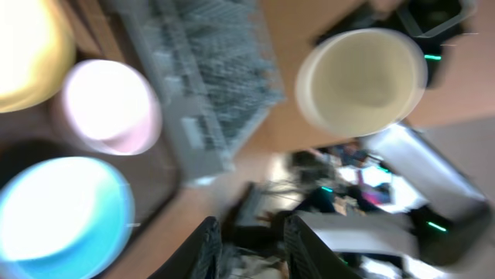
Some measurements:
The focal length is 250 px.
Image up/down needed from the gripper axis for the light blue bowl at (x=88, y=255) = down
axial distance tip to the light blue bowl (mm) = 113
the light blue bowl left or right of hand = left
